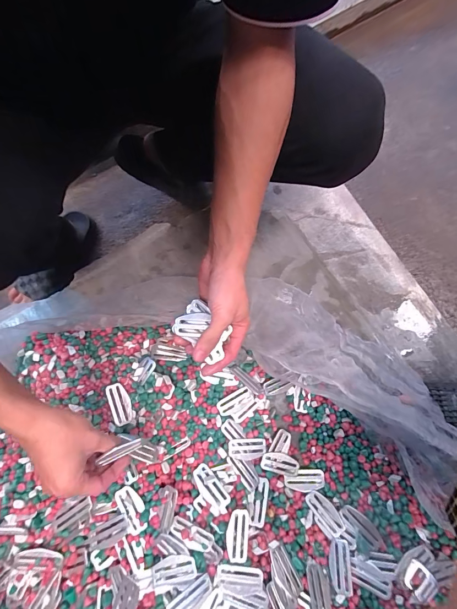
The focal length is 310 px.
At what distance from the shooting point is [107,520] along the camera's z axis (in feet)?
1.420

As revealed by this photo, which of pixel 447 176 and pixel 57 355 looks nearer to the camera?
pixel 57 355

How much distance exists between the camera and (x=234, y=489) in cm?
44.3

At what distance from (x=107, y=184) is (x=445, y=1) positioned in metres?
1.109

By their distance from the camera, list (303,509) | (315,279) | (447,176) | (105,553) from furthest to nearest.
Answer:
(447,176), (315,279), (303,509), (105,553)

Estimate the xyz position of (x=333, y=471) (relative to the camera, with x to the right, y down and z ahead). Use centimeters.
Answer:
(15.8, 25.2, 47.0)

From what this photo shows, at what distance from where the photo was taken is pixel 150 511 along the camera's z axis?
426 mm

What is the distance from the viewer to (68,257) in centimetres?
65.4

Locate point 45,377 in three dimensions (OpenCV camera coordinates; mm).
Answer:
(-285, 114, 485)

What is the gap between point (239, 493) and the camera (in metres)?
0.443

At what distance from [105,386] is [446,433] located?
0.470m

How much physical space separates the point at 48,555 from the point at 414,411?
0.517 metres

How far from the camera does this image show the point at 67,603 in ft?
1.389

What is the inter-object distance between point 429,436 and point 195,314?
0.328m

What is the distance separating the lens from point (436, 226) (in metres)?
0.742

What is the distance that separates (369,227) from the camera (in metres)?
0.579

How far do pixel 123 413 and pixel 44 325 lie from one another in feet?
0.656

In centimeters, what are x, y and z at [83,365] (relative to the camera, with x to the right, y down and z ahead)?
(-22.7, 9.6, 48.6)

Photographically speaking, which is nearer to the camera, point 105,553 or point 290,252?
point 105,553

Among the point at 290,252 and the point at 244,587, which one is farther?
the point at 290,252

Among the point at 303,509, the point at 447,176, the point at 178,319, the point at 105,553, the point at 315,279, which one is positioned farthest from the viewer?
the point at 447,176

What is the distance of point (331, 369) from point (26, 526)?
0.463 meters

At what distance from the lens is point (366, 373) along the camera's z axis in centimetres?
42.8
